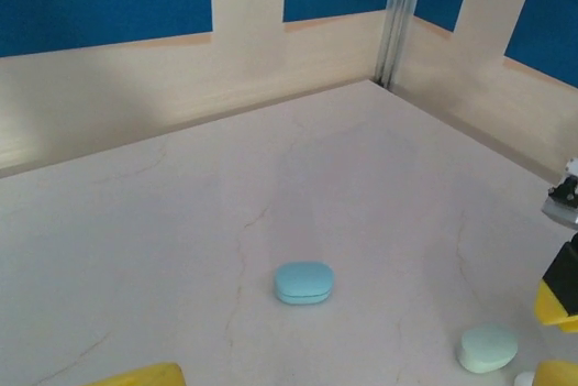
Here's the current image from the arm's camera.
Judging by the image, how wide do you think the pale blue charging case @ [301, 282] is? 58 mm or so.
